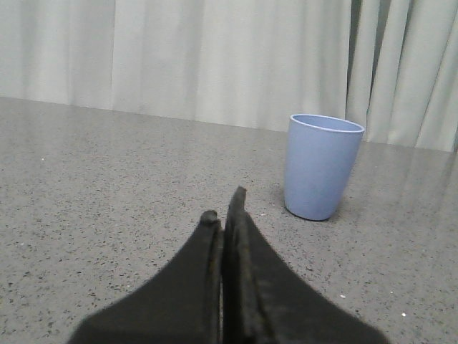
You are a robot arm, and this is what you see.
1. To pick up the cup, how wide is it across? (in mm)
68
2. How much length does the cup have? (in mm)
121
3. How far does the camera sit from the cup? (in mm)
348
